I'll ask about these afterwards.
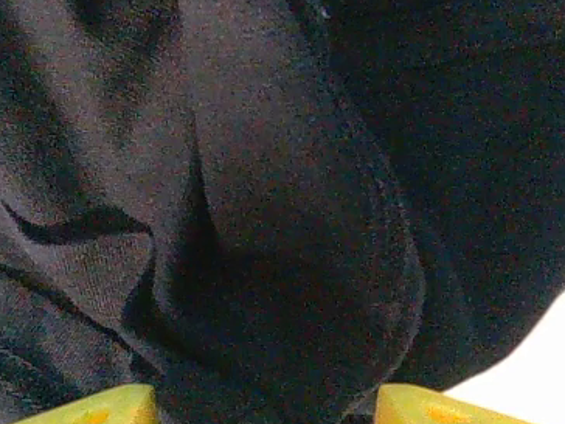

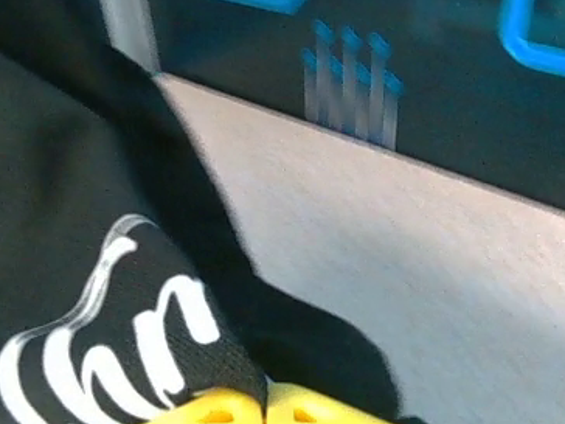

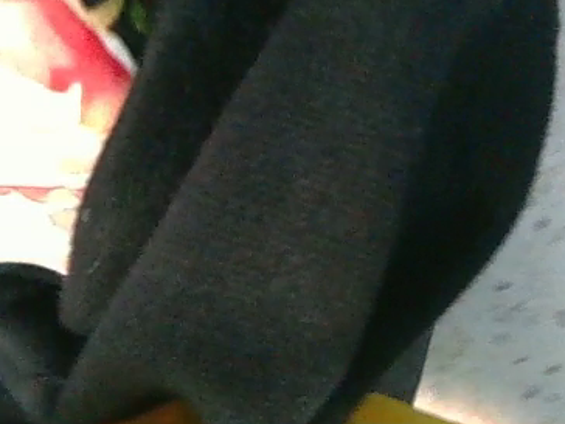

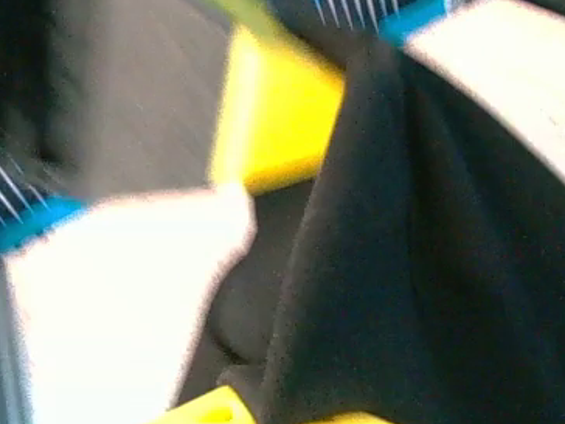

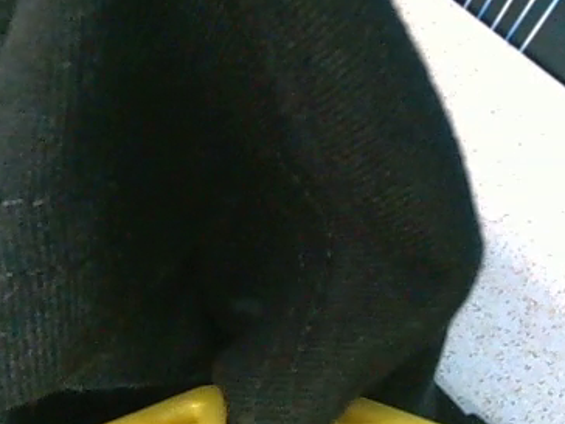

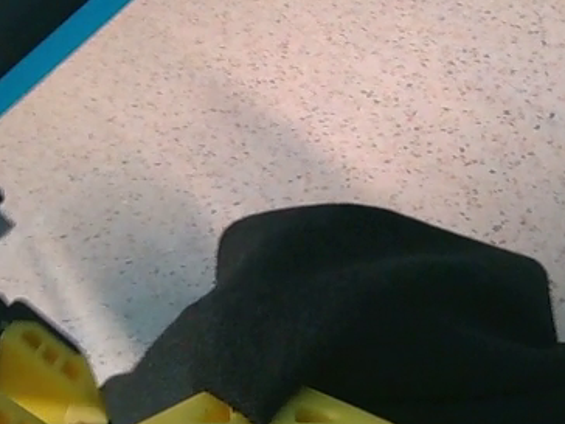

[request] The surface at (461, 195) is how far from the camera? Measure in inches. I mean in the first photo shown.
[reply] About 5.2 inches.
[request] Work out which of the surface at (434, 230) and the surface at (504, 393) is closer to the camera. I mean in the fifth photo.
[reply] The surface at (434, 230).
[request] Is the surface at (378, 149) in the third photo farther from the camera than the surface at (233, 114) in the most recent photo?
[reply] No.
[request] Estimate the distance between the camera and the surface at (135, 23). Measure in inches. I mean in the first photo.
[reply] About 4.3 inches.
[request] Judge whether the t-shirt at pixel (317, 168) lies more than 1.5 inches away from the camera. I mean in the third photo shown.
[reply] Yes.
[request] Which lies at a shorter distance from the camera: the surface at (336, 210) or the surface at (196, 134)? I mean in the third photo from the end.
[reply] The surface at (336, 210).
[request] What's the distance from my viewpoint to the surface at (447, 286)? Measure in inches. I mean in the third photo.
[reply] About 3.3 inches.
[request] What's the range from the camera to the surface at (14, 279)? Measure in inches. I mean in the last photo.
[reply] About 19.3 inches.
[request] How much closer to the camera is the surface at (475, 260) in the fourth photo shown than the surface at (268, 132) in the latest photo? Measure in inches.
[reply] 13.5 inches.
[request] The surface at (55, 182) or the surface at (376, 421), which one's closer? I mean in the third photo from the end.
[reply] The surface at (376, 421).
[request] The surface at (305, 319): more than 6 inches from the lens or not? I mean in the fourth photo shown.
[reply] No.
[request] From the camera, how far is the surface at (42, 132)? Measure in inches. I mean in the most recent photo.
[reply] About 22.6 inches.
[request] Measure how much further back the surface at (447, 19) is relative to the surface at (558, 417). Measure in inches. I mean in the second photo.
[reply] About 5.4 inches.
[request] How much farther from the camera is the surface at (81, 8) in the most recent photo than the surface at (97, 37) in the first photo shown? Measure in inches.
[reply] 22.4 inches.
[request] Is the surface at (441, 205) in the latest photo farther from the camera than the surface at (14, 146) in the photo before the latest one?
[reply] Yes.
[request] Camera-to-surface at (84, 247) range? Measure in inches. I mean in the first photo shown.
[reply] About 4.9 inches.
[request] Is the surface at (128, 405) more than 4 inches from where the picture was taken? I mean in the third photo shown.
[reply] No.
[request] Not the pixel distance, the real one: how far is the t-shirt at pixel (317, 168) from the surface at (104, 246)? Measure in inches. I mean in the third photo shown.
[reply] About 1.2 inches.
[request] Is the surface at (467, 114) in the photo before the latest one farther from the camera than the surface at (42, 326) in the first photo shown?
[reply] Yes.
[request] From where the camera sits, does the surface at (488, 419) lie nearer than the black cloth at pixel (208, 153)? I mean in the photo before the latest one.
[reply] No.
